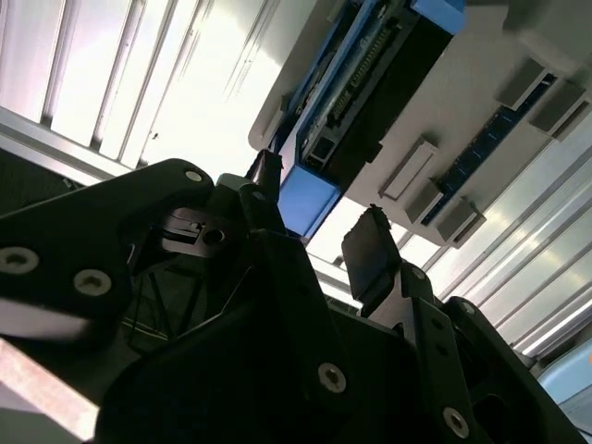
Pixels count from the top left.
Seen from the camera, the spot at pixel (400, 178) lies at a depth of 29.7 cm.
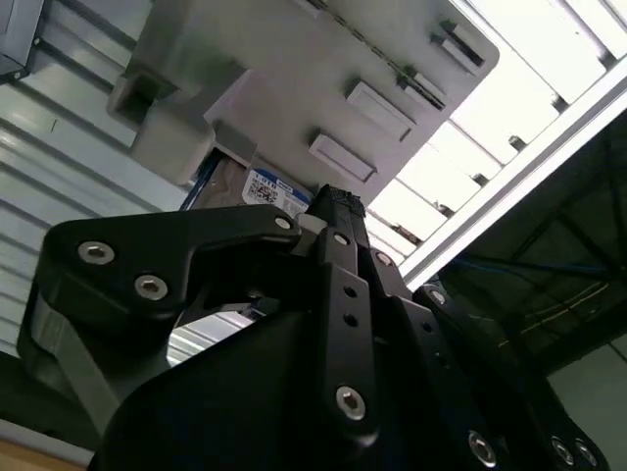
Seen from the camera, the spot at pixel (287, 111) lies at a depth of 29.7 cm.
